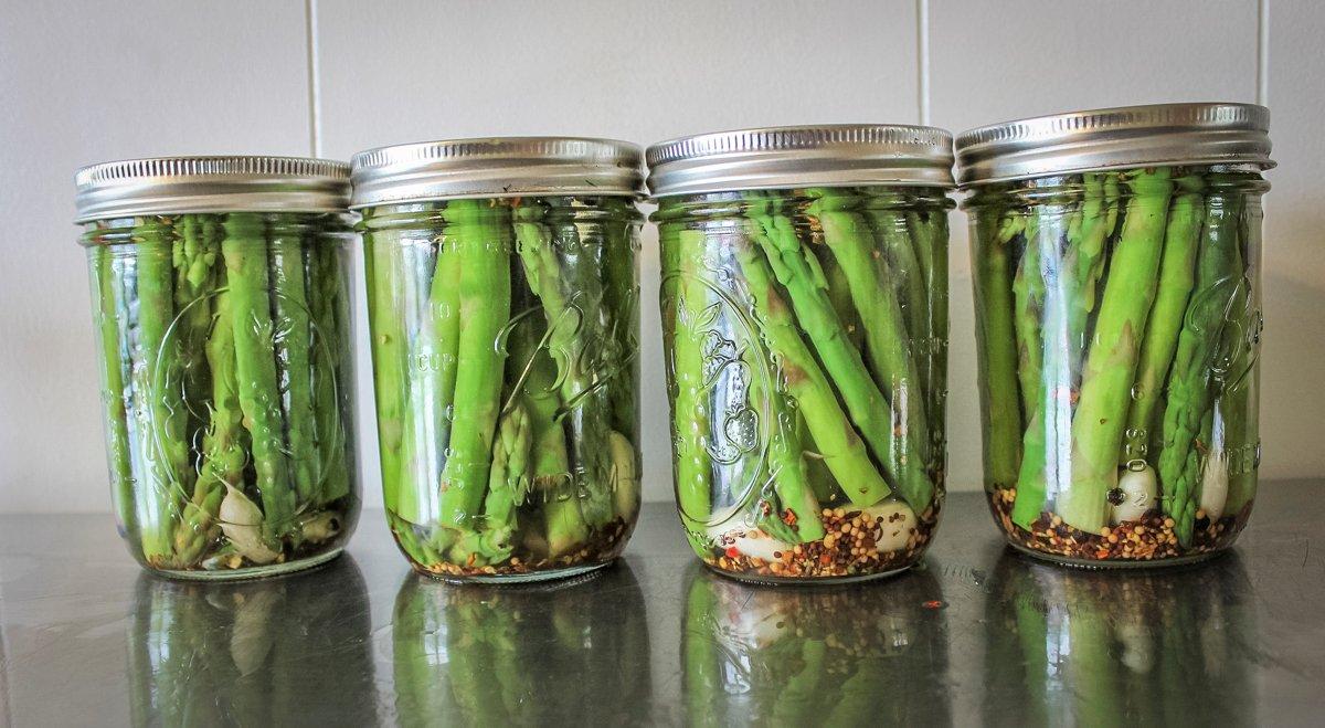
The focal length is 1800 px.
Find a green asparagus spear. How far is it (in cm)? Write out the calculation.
Location: (1115, 351)
Edges: (1079, 527), (1155, 169)
Size in pixels = sqrt((1155 - 1079)**2 + (527 - 169)**2) = 366 px
Physical size ~ 10.4 cm
Distance = focal length * physical size / size in pixels = 1800 * 10.4 / 366 = 51.1 cm
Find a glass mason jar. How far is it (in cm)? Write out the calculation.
Location: (1120, 326)
Edges: (1120, 112), (1120, 561)
Size in pixels = 561 - 112 = 449 px
Physical size ~ 12.8 cm
Distance = focal length * physical size / size in pixels = 1800 * 12.8 / 449 = 51.3 cm
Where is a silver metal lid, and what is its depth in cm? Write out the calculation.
Location: (1115, 140)
Edges: (956, 154), (1267, 127)
Size in pixels = sqrt((1267 - 956)**2 + (154 - 127)**2) = 312 px
Physical size ~ 8.6 cm
Distance = focal length * physical size / size in pixels = 1800 * 8.6 / 312 = 49.6 cm
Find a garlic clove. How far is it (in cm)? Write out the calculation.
Location: (749, 541)
Edges: (709, 531), (794, 548)
Size in pixels = sqrt((794 - 709)**2 + (548 - 531)**2) = 87 px
Physical size ~ 2.5 cm
Distance = focal length * physical size / size in pixels = 1800 * 2.5 / 87 = 51.7 cm
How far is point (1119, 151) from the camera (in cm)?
49.5
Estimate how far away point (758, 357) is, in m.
0.51
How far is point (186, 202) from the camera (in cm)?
52.3
